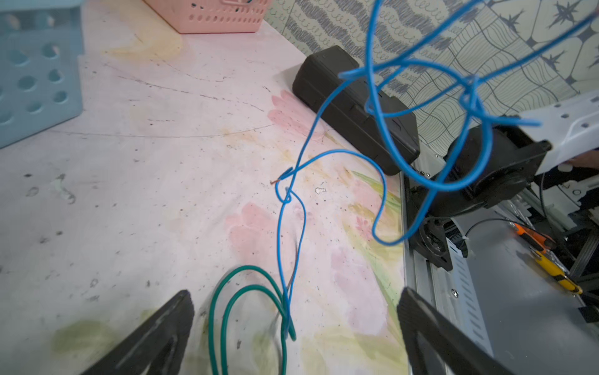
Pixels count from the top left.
(1) Given the gripper's current pointing direction, how far ahead of the fingertips is the blue basket near <51, 73> (centimetres)? Format: JSON
Solution: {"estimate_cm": 7.3}
(2) In the approach direction, what's the distance between the fingertips and the pink basket near <194, 16> (centimetres)? Format: JSON
Solution: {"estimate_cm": 28.4}
(3) Is it an upward or downward move in the gripper's image to point at the blue basket near <51, 73>? Format: JSON
Solution: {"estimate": "up"}
